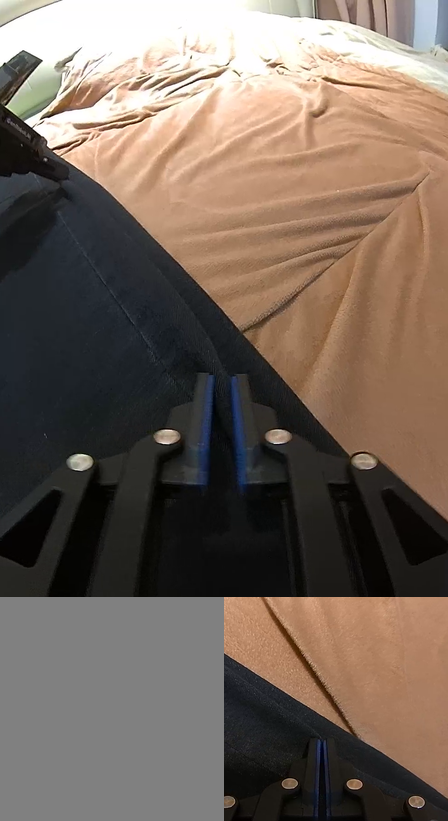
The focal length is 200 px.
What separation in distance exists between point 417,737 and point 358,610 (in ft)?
0.44

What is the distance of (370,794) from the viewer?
0.250 feet

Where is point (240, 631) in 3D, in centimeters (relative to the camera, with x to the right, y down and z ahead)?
(-7.1, -5.8, 13.2)

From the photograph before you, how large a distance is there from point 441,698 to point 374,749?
0.11 m

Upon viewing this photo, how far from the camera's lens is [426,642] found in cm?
20.9

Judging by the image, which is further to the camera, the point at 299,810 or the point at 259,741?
the point at 259,741

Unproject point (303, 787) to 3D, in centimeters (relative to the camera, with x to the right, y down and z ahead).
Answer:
(-1.3, 3.4, 8.1)

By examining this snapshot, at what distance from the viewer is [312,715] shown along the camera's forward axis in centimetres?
13.5

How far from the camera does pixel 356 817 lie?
7.0 centimetres

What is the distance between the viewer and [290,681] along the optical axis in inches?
5.58

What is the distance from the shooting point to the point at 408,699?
0.604 ft

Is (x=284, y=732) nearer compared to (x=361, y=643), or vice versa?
(x=284, y=732)

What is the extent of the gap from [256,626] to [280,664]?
3.8 cm

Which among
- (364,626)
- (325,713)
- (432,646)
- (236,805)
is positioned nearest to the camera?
(236,805)

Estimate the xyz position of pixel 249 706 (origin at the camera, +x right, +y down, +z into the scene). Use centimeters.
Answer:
(-5.7, -0.1, 12.5)

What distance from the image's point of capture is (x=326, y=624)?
0.528 feet

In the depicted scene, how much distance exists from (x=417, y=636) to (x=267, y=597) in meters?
0.16

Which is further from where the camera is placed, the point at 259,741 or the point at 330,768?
the point at 259,741

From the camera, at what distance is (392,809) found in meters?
0.07

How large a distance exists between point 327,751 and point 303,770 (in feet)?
0.06

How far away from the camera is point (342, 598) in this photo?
17.3 centimetres

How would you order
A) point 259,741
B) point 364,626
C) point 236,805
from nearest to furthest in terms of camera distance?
point 236,805 → point 259,741 → point 364,626

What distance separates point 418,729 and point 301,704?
0.12 metres
